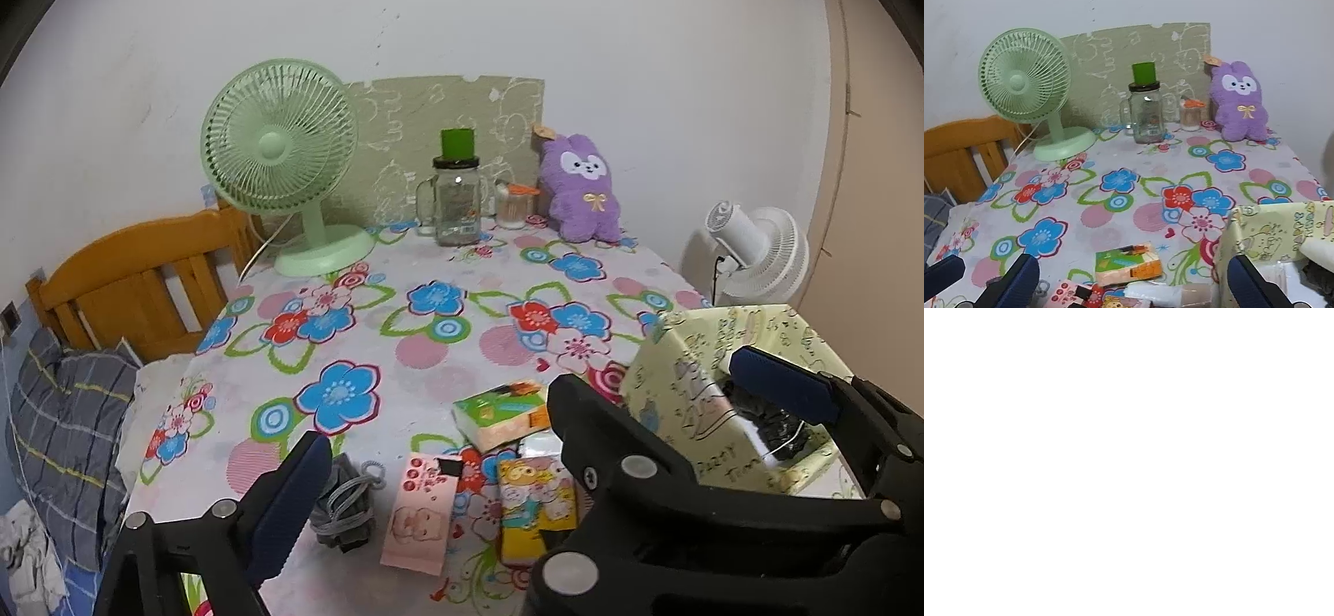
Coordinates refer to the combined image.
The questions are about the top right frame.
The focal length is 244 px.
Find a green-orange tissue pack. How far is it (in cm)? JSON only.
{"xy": [1129, 264], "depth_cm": 24.7}
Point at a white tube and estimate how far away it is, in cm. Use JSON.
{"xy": [1168, 294], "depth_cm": 23.3}
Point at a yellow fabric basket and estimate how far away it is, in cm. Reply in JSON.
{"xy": [1265, 247], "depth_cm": 22.2}
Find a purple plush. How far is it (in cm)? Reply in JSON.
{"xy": [1241, 103], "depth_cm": 49.5}
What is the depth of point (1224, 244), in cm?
22.0
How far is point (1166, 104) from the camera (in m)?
0.64
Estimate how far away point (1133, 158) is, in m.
0.51
